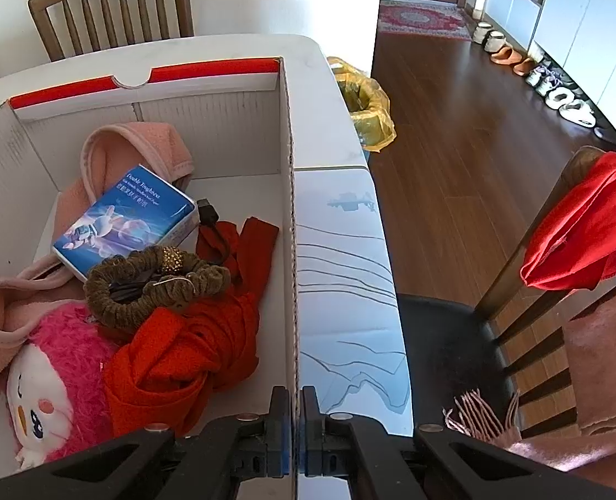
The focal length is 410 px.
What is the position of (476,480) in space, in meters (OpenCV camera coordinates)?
(0.030, 0.039, 0.059)

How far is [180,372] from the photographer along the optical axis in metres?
0.149

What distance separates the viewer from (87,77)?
0.430 meters

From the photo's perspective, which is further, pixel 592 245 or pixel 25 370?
pixel 592 245

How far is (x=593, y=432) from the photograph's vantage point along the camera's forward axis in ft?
1.058

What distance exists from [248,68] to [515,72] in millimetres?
2277

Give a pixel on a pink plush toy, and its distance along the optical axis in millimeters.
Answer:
(59, 388), 141 millimeters

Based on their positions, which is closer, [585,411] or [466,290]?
[585,411]

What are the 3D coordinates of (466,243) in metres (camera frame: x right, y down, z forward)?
(0.487, -0.029, 1.206)

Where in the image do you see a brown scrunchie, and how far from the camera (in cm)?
(153,284), 17.1 cm

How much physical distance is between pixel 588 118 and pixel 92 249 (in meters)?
2.180

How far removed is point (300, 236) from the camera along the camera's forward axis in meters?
0.283

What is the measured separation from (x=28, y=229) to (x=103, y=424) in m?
0.198

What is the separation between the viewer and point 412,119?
157.1cm

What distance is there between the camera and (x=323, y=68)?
0.424 metres

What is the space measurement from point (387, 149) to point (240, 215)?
1251 mm

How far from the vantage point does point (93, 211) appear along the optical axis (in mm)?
210

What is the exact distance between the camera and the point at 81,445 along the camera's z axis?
0.455ft

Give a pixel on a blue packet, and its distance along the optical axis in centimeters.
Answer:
[125,223], 20.8 centimeters

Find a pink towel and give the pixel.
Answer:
(130, 151)

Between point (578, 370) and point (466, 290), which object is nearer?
point (578, 370)

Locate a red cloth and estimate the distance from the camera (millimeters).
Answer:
(197, 350), 162 millimeters
